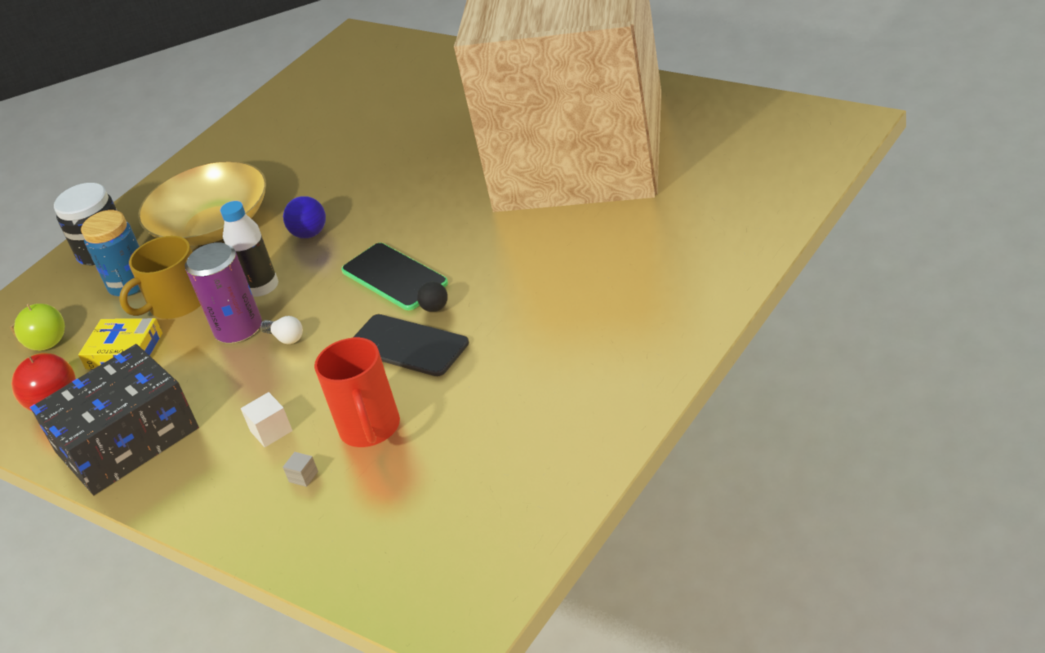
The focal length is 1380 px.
How much distance separates the camera from the spot at (455, 99)? No need to be exact.

Roughly 2.2 m.

How much distance separates the camera from the cube at (266, 419)? No need to be exact.

Roughly 1.6 m.

How much distance separates the camera from the bulb at (283, 329)? No need to be exact.

Roughly 1.8 m.

How much distance separates the camera from the phone at (391, 274)? No need to be exact.

Roughly 1.8 m.

